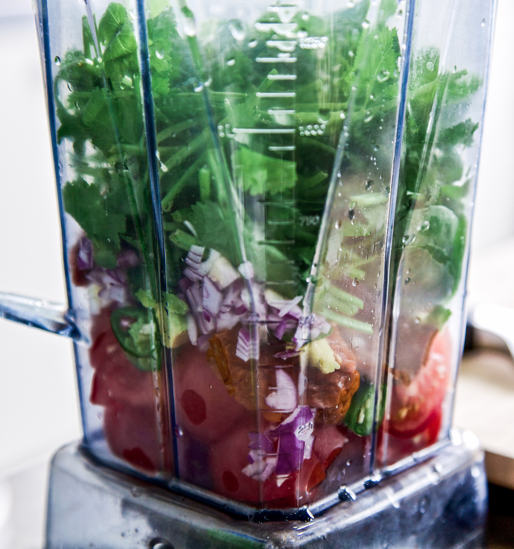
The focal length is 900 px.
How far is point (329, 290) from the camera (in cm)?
24.8
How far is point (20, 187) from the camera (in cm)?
37.6
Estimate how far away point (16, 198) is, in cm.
37.5
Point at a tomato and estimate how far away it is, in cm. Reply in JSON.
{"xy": [271, 487], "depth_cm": 25.9}
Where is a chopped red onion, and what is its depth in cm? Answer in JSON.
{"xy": [294, 441], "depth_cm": 25.4}
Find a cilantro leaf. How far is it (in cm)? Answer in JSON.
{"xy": [93, 214], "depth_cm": 27.2}
